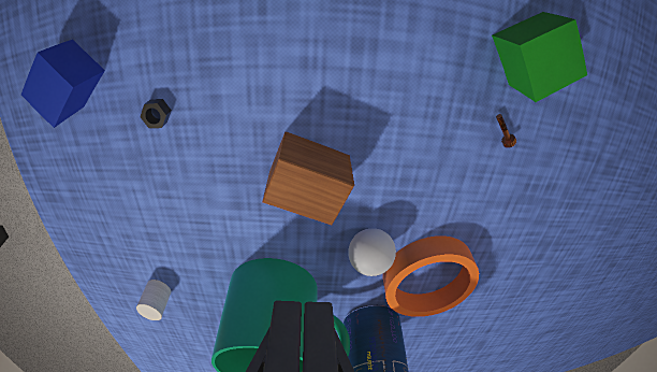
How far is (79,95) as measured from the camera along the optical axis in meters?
0.18

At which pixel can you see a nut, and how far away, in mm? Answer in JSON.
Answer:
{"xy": [149, 115], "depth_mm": 210}

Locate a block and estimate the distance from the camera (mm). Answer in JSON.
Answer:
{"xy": [309, 179], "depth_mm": 200}

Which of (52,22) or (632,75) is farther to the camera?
(632,75)

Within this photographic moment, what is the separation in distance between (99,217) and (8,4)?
225 millimetres

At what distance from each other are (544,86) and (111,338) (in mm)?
2612

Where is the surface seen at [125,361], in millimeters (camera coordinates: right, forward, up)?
(-1638, 2013, -1427)

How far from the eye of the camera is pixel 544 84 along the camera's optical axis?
0.17m

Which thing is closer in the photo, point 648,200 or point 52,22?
point 52,22

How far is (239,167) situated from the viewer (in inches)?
9.53

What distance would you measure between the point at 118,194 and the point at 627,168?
512mm

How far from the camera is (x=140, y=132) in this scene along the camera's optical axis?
0.22 meters

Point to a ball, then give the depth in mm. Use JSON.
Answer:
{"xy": [371, 252], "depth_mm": 247}

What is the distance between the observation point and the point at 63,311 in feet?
5.41

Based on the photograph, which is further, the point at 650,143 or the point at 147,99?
the point at 650,143

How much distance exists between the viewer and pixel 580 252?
12.27 inches

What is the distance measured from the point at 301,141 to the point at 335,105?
34mm

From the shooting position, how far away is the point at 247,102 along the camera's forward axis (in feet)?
0.70

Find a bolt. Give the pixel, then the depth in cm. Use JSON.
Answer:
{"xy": [507, 136], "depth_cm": 22.2}

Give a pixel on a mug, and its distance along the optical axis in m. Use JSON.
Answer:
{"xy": [257, 311], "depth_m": 0.245}

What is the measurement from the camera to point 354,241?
0.851 feet

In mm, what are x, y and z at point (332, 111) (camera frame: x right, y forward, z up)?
(3, 220, 51)
